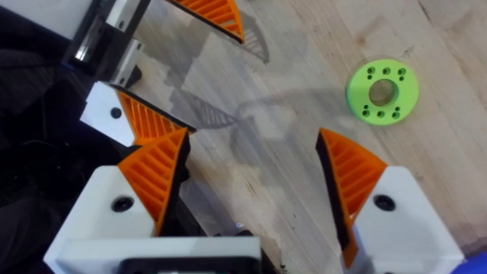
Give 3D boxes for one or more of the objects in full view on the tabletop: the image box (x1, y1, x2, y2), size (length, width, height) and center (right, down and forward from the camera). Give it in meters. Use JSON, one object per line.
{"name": "green plastic ring", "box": [346, 59, 419, 126], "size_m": [0.089, 0.088, 0.021], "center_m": [0.190, -0.062, 0.383]}

